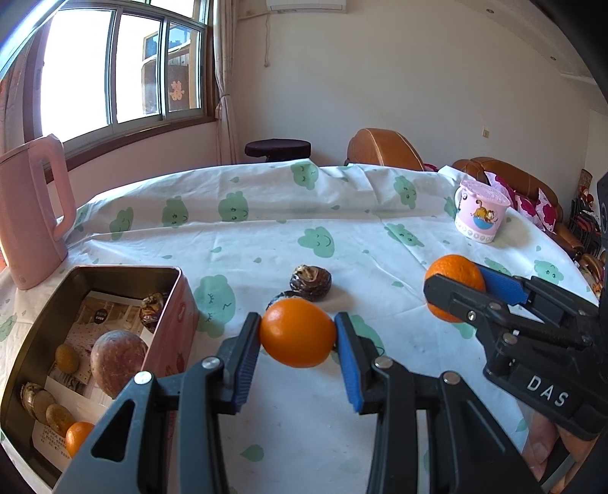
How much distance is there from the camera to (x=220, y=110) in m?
1.79

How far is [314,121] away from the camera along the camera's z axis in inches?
81.72

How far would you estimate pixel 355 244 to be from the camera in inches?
11.15

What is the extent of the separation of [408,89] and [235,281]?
2.60 m

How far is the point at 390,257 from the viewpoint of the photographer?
26.0 centimetres

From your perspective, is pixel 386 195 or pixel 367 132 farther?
pixel 367 132

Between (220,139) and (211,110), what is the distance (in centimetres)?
32.9

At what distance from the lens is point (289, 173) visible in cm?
34.8

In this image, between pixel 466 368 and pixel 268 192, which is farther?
pixel 268 192

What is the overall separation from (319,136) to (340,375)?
243.9 centimetres

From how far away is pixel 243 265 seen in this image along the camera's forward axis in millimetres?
243

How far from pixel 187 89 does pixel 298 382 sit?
7.605 feet

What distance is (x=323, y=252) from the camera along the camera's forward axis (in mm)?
269

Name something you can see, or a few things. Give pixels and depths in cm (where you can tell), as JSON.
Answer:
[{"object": "pink tin box", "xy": [172, 322], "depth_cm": 13.5}, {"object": "pink kettle", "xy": [32, 212]}, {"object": "pink lidded cartoon cup", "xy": [481, 214], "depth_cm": 28.5}, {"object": "brown round fruit", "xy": [117, 357], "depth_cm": 10.0}]

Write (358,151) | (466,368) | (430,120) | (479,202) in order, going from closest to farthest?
1. (466,368)
2. (479,202)
3. (358,151)
4. (430,120)

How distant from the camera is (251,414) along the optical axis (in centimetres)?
12.3

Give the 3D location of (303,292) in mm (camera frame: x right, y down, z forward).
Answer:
(5, 28, 200)

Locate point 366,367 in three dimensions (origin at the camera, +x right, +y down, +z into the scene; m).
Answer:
(0.025, 0.039, 0.075)
